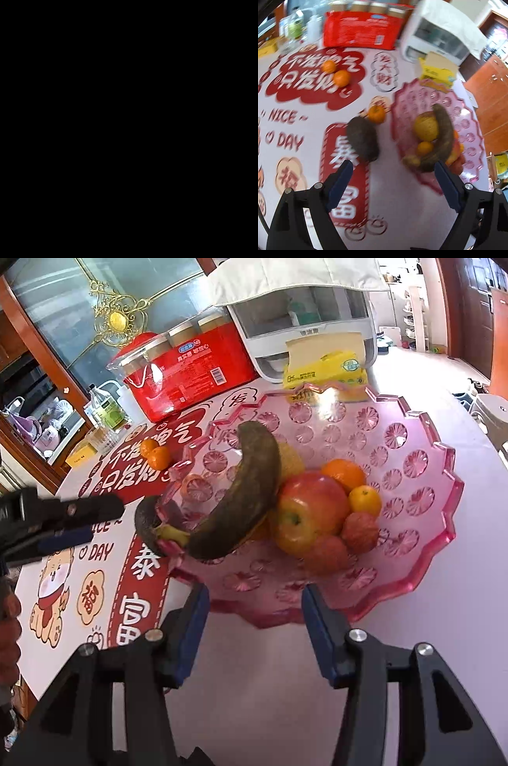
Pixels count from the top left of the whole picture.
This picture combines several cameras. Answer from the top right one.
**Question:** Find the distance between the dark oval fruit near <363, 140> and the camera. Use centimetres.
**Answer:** around 18.9 centimetres

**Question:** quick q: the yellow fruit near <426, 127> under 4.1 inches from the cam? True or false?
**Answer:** false

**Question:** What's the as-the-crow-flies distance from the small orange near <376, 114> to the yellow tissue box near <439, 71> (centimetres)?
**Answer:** around 28.0 centimetres

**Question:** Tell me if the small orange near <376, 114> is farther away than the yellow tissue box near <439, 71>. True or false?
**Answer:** false

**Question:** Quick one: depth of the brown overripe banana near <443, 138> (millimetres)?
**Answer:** around 188 millimetres

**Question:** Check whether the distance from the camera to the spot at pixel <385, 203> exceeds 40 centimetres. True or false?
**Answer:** false

